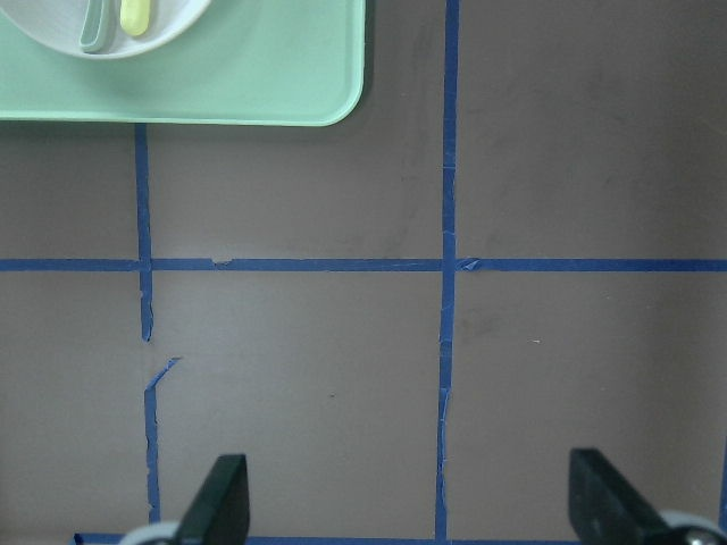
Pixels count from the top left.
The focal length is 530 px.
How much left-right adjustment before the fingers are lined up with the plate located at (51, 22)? 25.4 cm left.
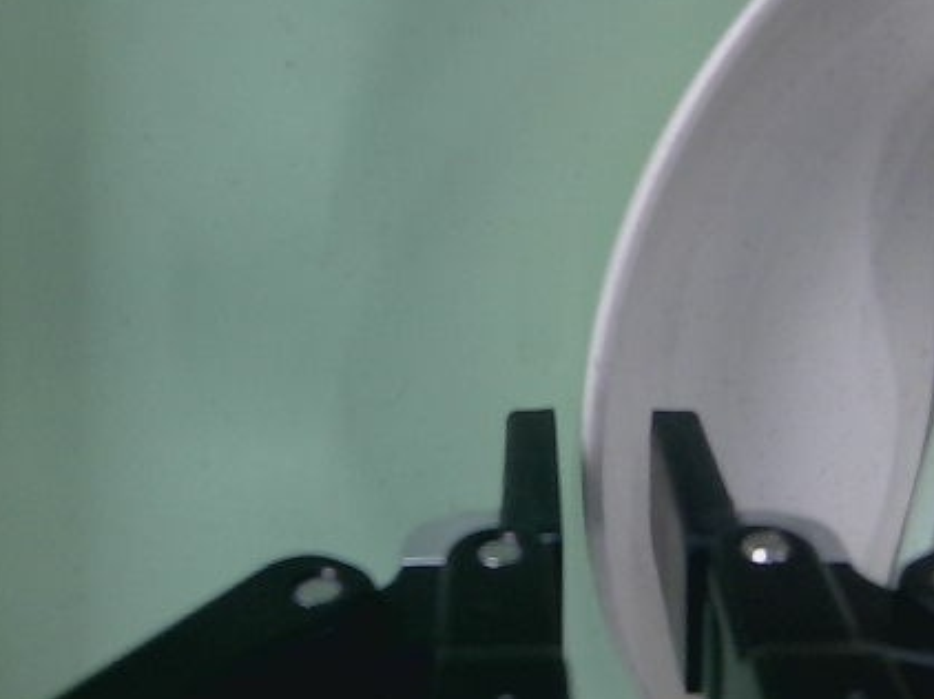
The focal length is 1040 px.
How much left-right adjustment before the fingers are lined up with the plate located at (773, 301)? 2.9 cm right.
